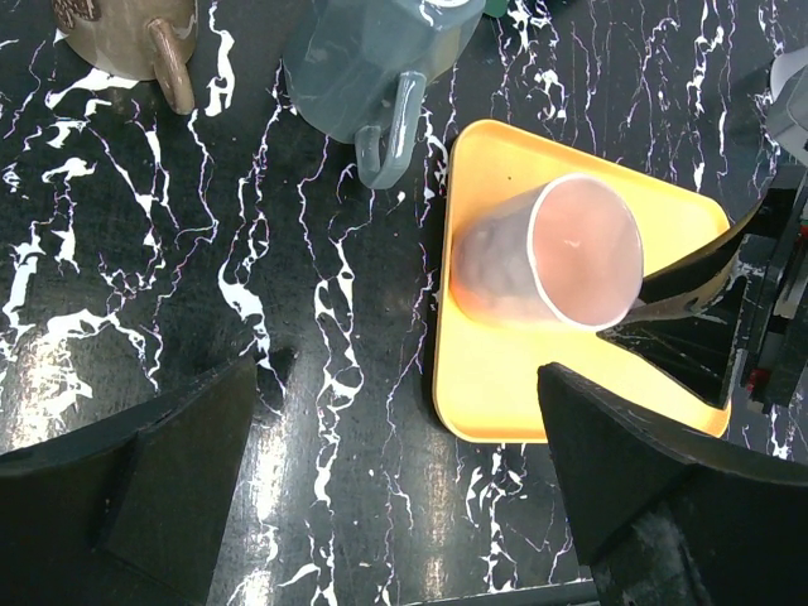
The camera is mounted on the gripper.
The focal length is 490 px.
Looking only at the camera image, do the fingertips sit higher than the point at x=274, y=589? Yes
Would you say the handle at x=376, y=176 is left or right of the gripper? Left
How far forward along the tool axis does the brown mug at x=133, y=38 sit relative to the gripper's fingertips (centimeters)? About 15.6 centimeters
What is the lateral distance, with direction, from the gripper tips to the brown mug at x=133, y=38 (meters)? 0.125 meters to the left
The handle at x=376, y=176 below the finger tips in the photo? No
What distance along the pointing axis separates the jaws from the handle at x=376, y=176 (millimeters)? About 150 millimeters
